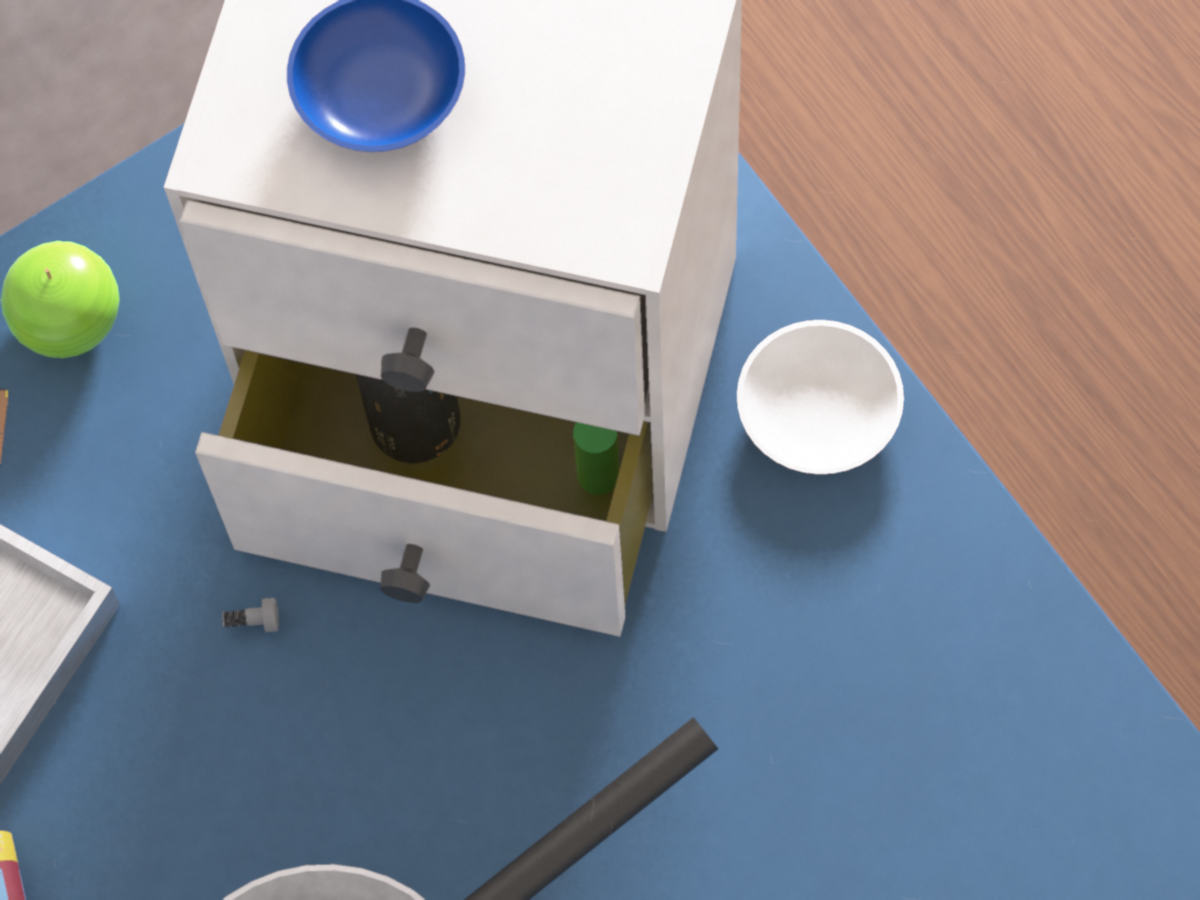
In the real scene, point (x=417, y=421) and the bolt near (x=254, y=616) are separated by 0.15 m, point to point.
Looking through the camera, the cylinder near (x=596, y=458) is about 1.78 m away.
As for the bowl near (x=375, y=73) and point (x=886, y=436), the farther away is point (x=886, y=436).
The distance between the camera and point (x=957, y=417) comes out to 2.66 m.
The estimated depth of the bolt near (x=254, y=616) from the camera is 1.81 m.
